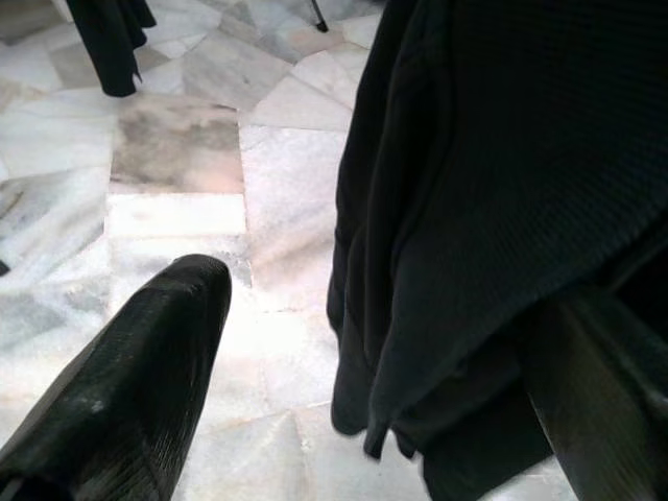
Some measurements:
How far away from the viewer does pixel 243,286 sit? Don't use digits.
Thirty-three inches.

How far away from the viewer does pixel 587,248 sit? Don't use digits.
Three inches.

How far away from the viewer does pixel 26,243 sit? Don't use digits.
Thirty-four inches.

